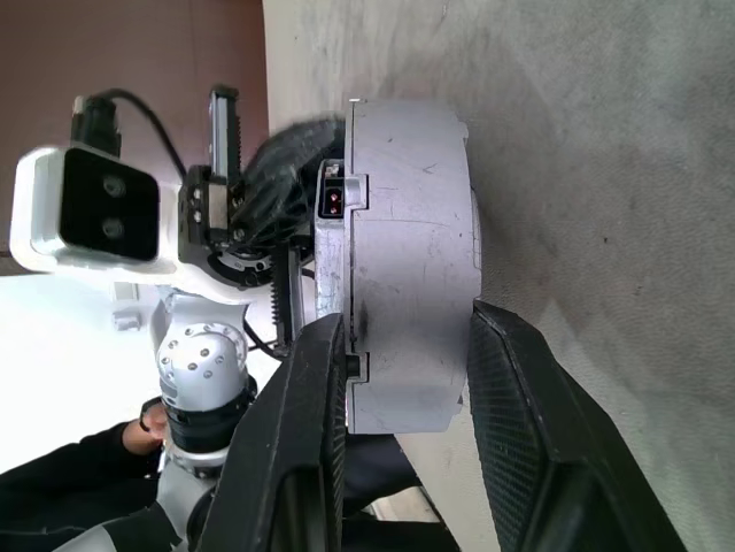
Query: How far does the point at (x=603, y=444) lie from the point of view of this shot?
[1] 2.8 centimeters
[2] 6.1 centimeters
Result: 2
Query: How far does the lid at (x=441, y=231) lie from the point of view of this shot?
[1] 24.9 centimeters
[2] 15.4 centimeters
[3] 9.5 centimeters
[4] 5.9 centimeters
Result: 3
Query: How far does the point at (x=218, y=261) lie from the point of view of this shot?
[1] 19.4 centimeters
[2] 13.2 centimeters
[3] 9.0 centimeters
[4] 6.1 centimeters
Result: 1
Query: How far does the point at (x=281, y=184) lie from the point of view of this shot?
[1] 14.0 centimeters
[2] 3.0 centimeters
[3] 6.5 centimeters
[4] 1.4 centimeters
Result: 1
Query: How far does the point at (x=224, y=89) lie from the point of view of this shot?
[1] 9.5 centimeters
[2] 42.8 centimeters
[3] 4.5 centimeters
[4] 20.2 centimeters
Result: 4
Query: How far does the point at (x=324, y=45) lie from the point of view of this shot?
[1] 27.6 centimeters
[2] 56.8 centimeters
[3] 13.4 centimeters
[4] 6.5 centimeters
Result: 1
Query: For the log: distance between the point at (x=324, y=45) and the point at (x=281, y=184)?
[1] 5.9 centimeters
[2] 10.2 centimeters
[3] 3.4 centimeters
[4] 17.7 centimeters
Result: 4
